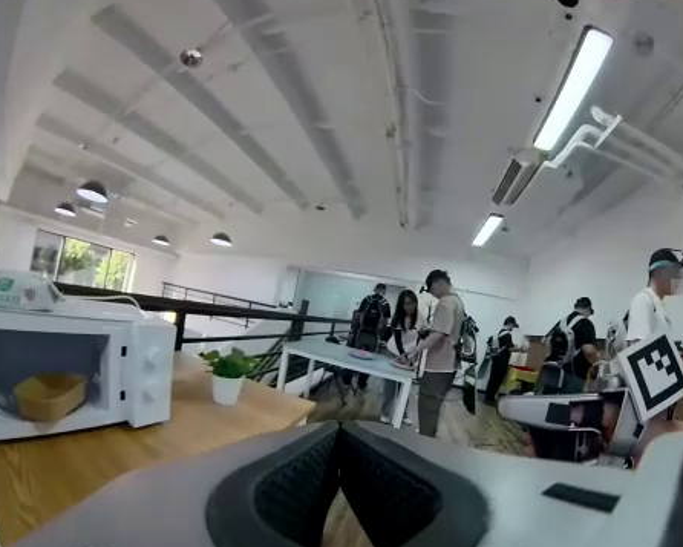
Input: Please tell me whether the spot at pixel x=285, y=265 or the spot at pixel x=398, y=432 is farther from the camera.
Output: The spot at pixel x=285, y=265
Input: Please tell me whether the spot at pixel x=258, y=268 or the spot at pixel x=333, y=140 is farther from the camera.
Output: The spot at pixel x=258, y=268
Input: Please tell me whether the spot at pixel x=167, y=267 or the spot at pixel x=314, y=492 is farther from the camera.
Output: The spot at pixel x=167, y=267
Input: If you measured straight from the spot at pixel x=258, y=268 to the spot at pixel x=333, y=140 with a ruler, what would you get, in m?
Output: 3.4 m
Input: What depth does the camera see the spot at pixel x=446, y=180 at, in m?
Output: 3.5 m
